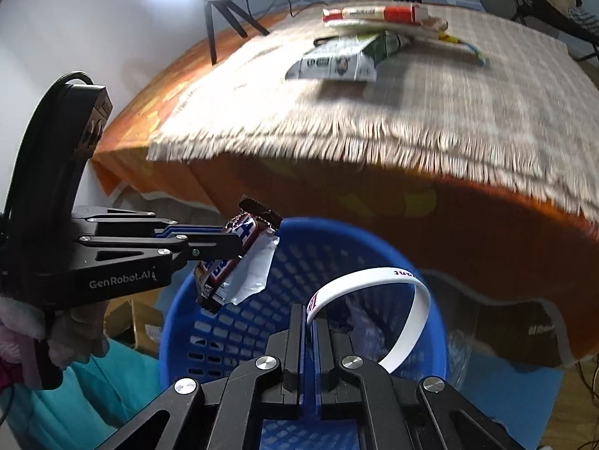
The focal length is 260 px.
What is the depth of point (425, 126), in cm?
17.6
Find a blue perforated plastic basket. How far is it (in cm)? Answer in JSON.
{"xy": [297, 259], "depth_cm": 27.7}
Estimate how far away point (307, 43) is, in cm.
31.2
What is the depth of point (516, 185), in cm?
13.6
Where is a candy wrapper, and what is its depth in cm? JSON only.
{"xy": [239, 263], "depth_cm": 17.4}
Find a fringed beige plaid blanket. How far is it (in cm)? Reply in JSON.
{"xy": [483, 102], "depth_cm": 17.2}
